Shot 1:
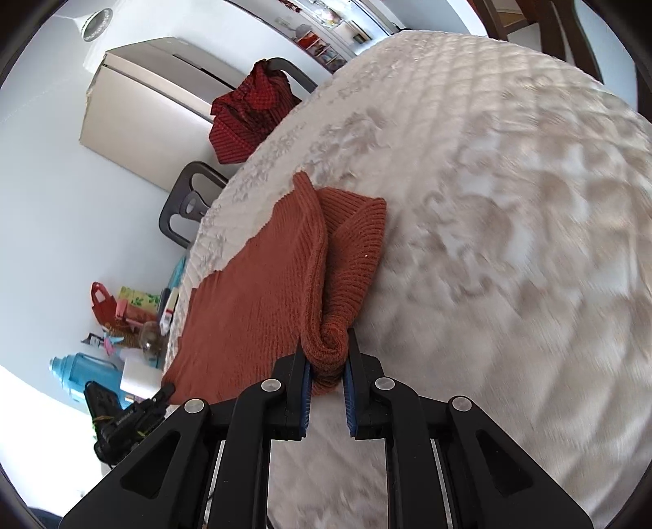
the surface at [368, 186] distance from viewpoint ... 7 inches
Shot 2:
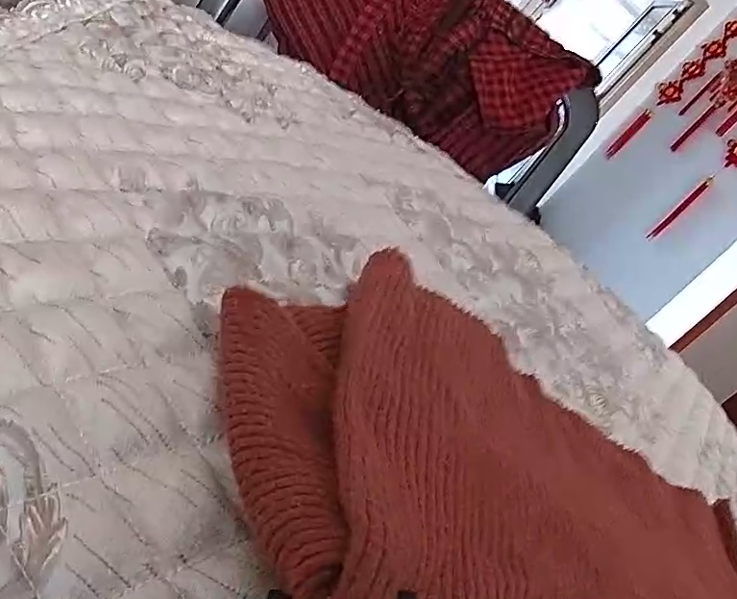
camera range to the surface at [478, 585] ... 5 inches
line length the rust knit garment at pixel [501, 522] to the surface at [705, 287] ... 96 inches
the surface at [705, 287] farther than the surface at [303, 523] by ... 81 inches
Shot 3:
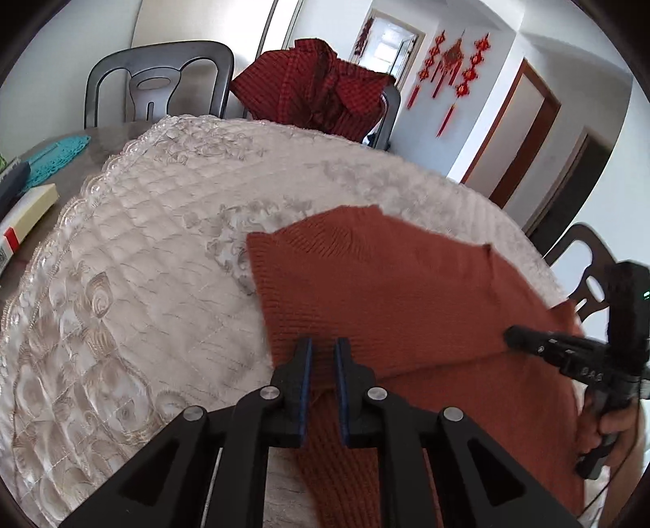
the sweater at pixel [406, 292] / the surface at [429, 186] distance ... 12 inches
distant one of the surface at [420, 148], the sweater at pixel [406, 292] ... the surface at [420, 148]
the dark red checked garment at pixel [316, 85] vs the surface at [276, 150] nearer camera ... the surface at [276, 150]
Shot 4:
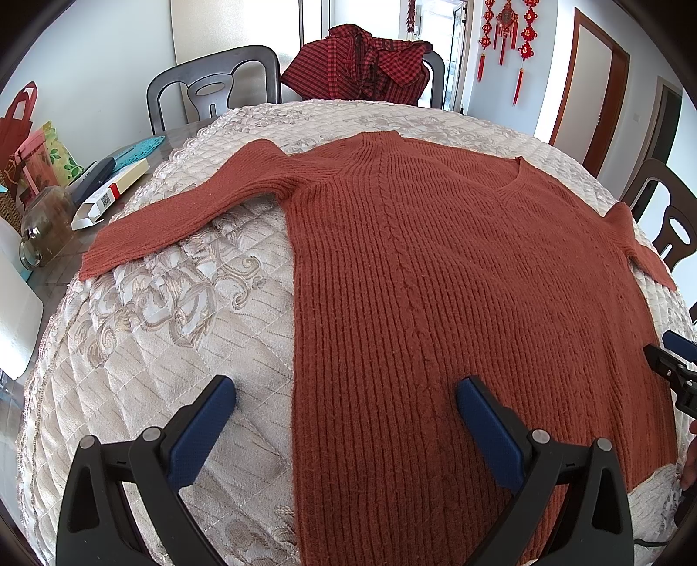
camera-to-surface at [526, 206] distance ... 8 inches
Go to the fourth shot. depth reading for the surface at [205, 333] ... 5 inches
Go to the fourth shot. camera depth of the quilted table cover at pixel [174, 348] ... 5 inches
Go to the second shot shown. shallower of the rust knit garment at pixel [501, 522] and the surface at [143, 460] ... the surface at [143, 460]
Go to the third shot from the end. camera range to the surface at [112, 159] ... 9 inches
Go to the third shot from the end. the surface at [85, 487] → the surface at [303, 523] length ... 2 inches
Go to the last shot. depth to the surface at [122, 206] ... 9 inches
